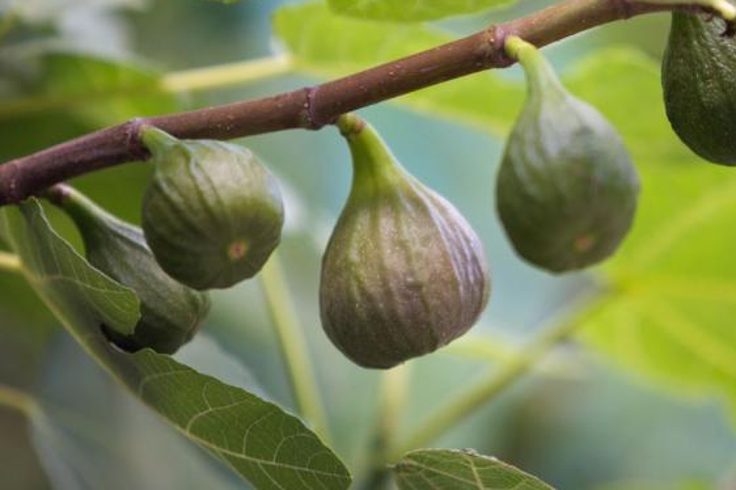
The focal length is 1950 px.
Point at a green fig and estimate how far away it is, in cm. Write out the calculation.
Pixel: (396, 262)
Endpoints: (359, 118), (409, 359)
Size in pixels = sqrt((409 - 359)^2 + (359 - 118)^2) = 246 px
Real size ≈ 5.5 cm
Depth = focal length * real size / size in pixels = 1950 * 5.5 / 246 = 43.6 cm
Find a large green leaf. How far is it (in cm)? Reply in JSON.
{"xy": [735, 282], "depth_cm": 64.2}
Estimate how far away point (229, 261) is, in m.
0.43
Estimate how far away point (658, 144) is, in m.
0.60
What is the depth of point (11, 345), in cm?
66.6
